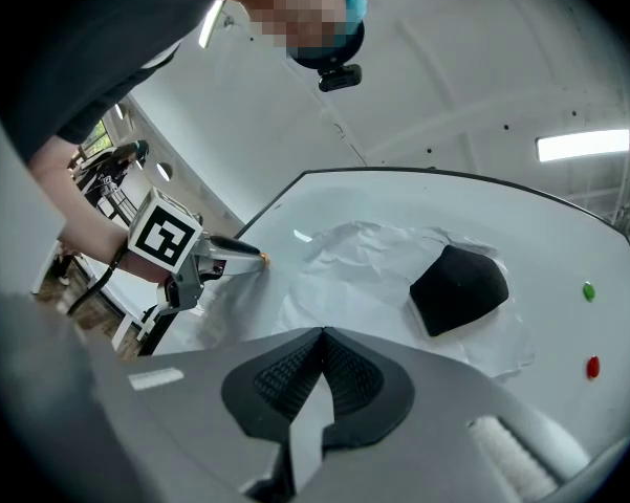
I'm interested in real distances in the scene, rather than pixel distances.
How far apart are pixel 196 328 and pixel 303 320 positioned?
0.23m

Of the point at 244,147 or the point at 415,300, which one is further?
the point at 244,147

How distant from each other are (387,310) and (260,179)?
3553 mm

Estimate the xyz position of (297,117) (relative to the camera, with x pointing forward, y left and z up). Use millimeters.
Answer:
(2094, 314, 2148)

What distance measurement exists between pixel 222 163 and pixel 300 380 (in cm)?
369.1

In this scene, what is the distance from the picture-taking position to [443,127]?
1.27 meters

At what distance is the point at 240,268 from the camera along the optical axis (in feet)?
0.78

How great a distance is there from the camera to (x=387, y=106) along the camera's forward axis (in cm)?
146.6

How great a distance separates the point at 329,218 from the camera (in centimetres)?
31.7

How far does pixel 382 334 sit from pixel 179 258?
24.3cm

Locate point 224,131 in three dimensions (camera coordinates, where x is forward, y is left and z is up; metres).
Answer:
(2.390, 1.761, 2.286)

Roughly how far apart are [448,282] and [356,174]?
0.39m

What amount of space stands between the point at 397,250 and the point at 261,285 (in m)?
0.22

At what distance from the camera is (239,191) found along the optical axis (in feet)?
10.08

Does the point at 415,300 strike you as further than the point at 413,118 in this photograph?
No

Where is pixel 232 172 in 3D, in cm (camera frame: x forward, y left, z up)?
(285.6, 170.8, 160.6)

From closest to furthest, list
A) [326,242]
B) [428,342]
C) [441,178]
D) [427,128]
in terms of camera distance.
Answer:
[428,342]
[326,242]
[441,178]
[427,128]

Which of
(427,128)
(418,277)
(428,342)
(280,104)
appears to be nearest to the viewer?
(428,342)

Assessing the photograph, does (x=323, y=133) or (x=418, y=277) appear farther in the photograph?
(x=323, y=133)

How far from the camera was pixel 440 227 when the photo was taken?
0.21 metres

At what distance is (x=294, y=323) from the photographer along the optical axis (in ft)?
0.59

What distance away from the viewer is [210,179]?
265.1 cm

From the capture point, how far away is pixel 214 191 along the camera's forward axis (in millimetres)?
2727
